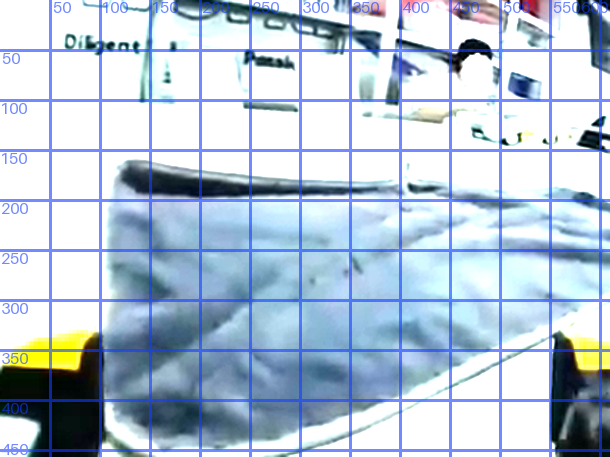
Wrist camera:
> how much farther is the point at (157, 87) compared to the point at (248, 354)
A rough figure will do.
1.9 m
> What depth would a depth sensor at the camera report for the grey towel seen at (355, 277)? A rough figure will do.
0.3 m
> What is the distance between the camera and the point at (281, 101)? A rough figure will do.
2.4 m
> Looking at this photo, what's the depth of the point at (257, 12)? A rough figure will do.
2.7 m
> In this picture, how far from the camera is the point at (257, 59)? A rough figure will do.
2.8 m
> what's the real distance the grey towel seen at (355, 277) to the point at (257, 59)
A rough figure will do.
2.9 m
